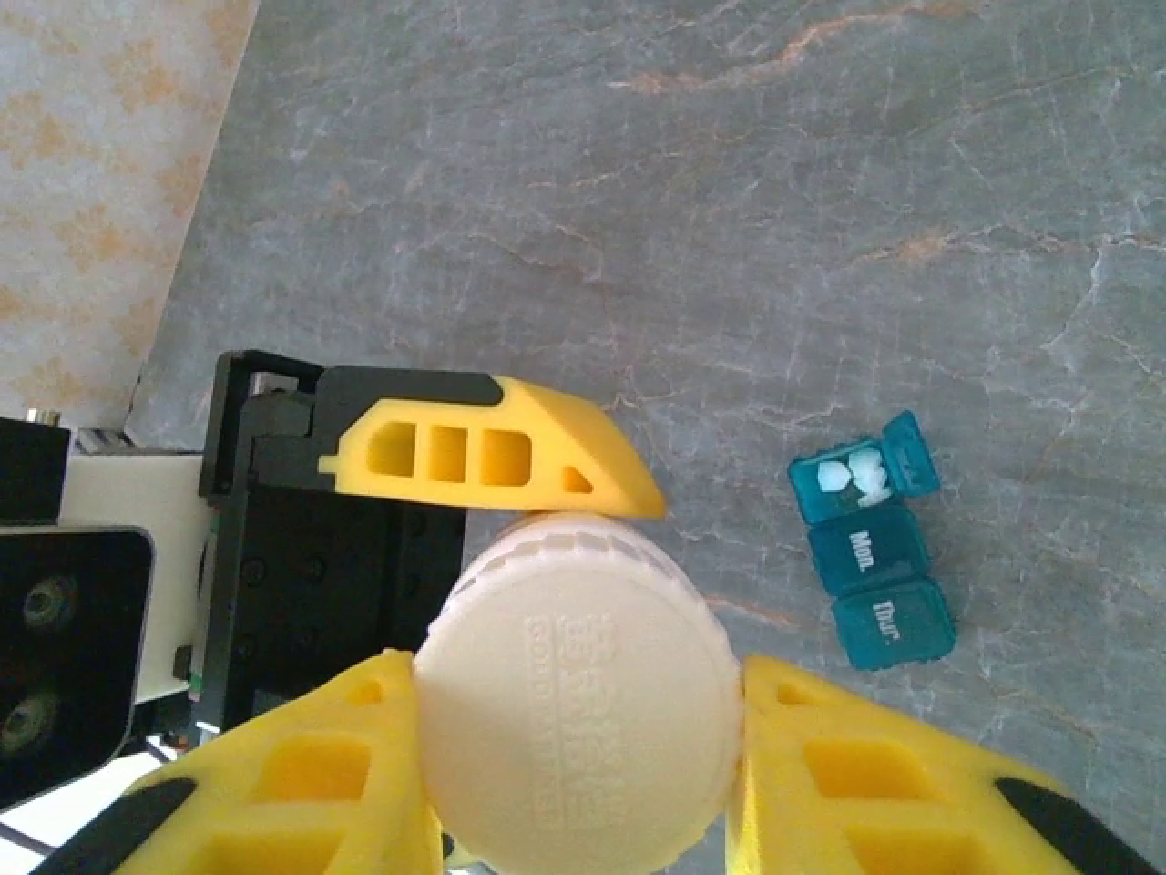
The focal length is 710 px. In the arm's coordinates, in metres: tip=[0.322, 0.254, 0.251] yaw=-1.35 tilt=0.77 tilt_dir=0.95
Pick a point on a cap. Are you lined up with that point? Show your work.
Cap: pixel (576, 669)
Spot straight below the gripper: (593, 699)
Offset right in the picture ≈ 0.007 m (measured parallel to the ground, though from here the point appears left of the landing spot)
Offset up in the picture ≈ 0.008 m
Picture right, in the arm's axes = (cos(yaw), sin(yaw)) = (cos(-1.35), sin(-1.35)) = (0.219, -0.976)
Picture up, in the arm's axes = (-sin(yaw), cos(yaw)) = (0.976, 0.219)
Move = offset right × picture right + offset up × picture up = 0.007 × (0.219, -0.976) + 0.008 × (0.976, 0.219) = (0.009, -0.005) m
New position = tip + move = (0.322, 0.254) + (0.009, -0.005) = (0.331, 0.249) m
Length of the move = √(0.009² + (-0.005)²) = 0.010 m
Lined up (within 0.02 m)? 0.010 < 0.02, so yes
